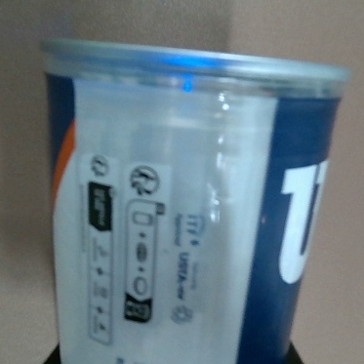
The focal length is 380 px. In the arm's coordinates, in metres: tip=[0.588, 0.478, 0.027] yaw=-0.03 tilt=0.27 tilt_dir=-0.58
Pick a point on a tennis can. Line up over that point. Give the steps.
Tennis can: at (191, 251)
Going straight down, the gripper lands at: (168, 312)
Gap right in the image ≈ -0.006 m (measured in the arm's xy plane; from this camera angle, the point appears right of the landing spot)
Gap up in the image ≈ 0.067 m
Image right, in the arm's axes = (cos(yaw), sin(yaw)) = (cos(-0.03), sin(-0.03)) = (1.000, -0.030)
Image up, in the arm's axes = (-sin(yaw), cos(yaw)) = (0.030, 1.000)
Move = gap right × image right + gap up × image up = -0.006 × (1.000, -0.030) + 0.067 × (0.030, 1.000) = (-0.004, 0.067) m
New position = tip + move = (0.588, 0.478) + (-0.004, 0.067) = (0.584, 0.545) m
Distance to move = √((-0.004)² + 0.067²) = 0.067 m
Already lined up (within 0.02 m)? 0.067 ≥ 0.02, so no
